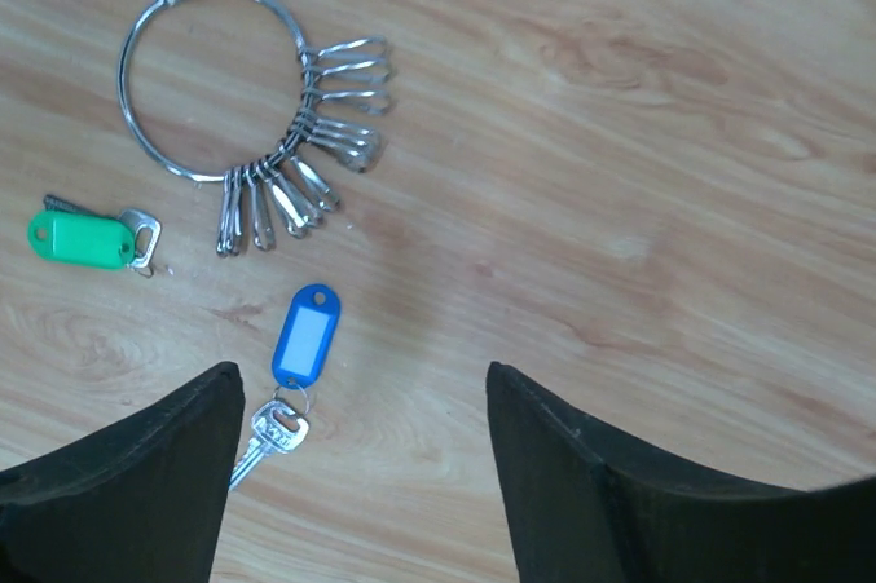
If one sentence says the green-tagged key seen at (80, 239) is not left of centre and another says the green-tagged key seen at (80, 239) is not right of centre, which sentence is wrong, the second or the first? The first
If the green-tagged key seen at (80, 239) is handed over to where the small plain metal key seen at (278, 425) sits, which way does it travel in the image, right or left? Right
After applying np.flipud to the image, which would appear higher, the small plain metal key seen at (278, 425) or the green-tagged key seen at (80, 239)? The small plain metal key
